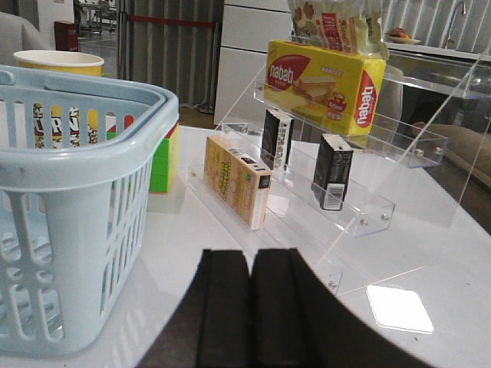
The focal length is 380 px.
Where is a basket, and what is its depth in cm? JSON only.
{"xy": [68, 175], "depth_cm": 20.3}
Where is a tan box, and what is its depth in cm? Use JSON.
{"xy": [237, 180], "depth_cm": 51.3}
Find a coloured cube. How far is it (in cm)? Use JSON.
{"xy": [163, 156], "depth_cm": 54.8}
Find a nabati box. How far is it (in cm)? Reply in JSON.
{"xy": [325, 84], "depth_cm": 47.5}
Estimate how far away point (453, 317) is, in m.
0.404
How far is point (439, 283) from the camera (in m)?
0.456
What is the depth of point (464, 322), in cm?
39.9
